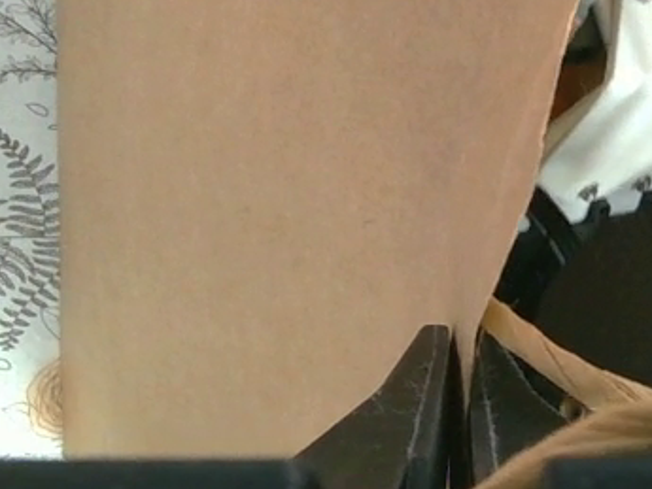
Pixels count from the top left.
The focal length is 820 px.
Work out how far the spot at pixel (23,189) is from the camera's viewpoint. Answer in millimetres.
Around 362 mm.
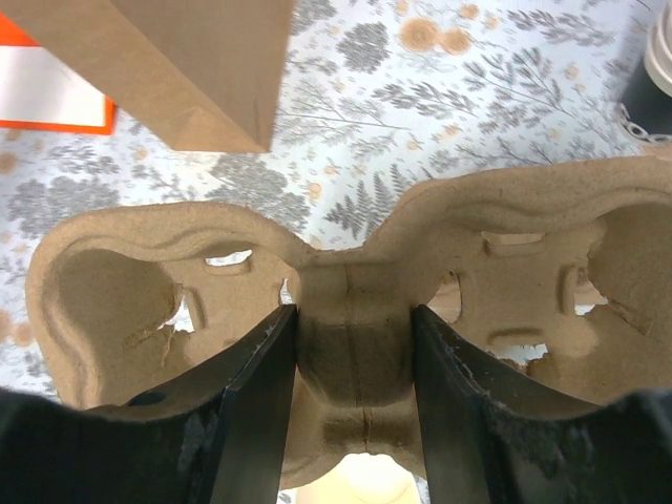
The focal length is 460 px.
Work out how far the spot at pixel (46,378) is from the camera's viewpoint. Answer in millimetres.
Around 502 mm.
